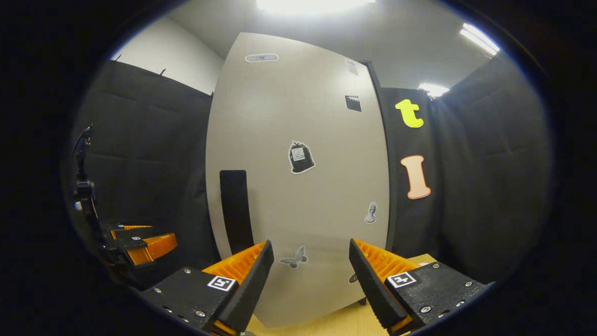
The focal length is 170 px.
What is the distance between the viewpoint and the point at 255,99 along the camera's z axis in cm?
19.9

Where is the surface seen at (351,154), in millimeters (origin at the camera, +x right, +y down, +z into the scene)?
(91, -26, 269)

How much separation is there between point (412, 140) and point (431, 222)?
628 mm

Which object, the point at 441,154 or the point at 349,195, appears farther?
the point at 441,154

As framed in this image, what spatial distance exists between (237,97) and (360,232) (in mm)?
327

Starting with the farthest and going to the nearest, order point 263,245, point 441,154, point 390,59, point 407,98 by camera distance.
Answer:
point 390,59 → point 407,98 → point 441,154 → point 263,245

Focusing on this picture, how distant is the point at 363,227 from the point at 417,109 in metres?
1.22

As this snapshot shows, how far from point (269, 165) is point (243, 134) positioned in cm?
5.5

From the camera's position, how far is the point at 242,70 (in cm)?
19.0

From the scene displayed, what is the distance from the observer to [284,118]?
0.712 feet

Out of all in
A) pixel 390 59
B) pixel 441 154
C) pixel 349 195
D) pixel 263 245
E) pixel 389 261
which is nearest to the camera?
pixel 389 261

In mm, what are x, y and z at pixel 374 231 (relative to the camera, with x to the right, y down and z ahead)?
(156, 151, 286)

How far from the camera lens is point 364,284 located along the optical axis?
3.10 inches

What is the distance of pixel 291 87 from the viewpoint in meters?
0.23

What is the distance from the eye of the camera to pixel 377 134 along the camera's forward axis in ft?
1.02

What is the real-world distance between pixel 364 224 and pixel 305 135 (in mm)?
216

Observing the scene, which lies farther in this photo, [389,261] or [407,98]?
[407,98]

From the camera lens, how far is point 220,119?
0.18m

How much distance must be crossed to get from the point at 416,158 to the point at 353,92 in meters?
0.84

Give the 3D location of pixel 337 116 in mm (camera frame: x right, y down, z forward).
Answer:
(67, -102, 263)

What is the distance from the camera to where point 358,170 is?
0.901ft

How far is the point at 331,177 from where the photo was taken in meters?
0.25

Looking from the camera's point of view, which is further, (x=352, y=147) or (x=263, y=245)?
(x=352, y=147)
